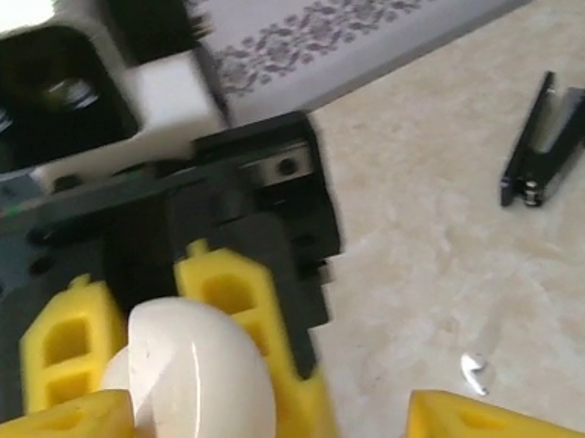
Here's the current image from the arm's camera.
Less than 20cm from the camera: is that where pixel [338, 275] is? Answer yes or no. no
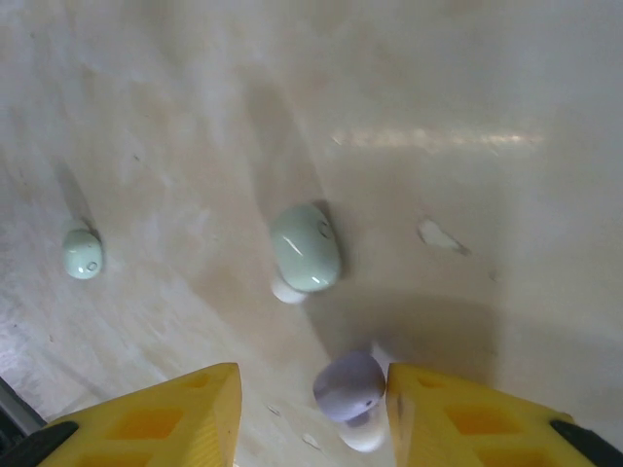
Less than 20cm from the camera: is that where pixel [15, 404] is? Answer yes or no. no
